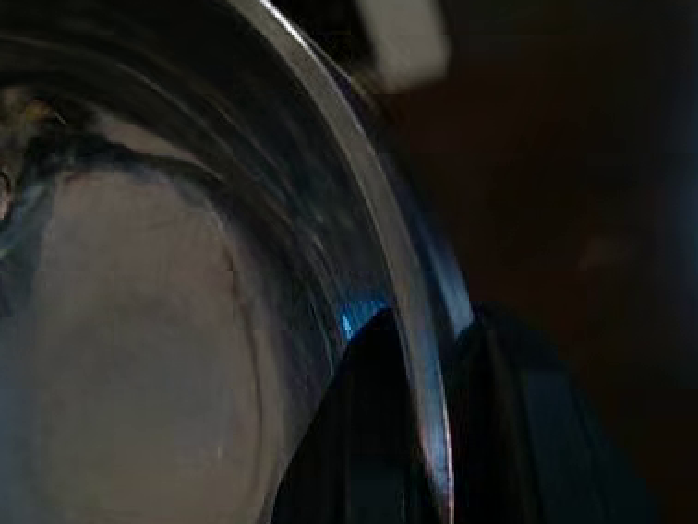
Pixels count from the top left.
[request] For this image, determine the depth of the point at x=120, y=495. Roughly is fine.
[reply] approx. 5 inches
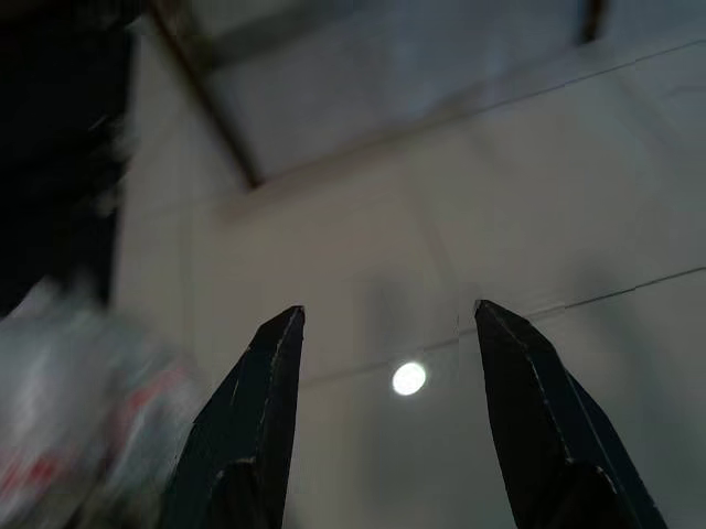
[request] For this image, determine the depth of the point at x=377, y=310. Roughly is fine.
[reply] approx. 32 inches
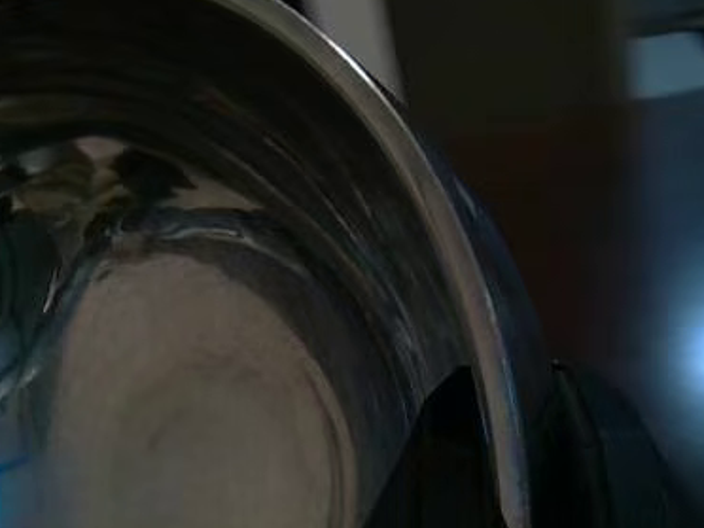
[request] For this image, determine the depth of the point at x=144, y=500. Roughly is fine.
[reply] approx. 6 inches
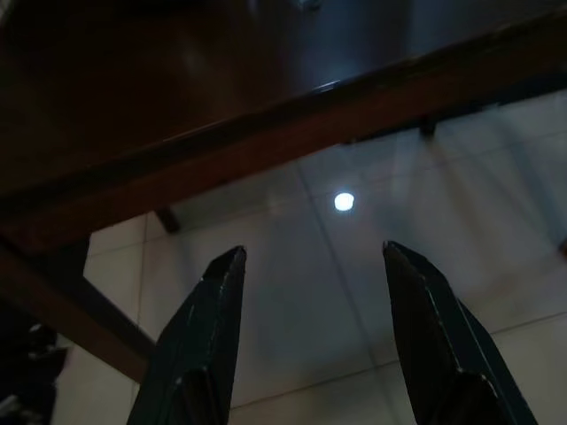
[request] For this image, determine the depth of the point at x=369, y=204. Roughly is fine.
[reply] approx. 40 inches
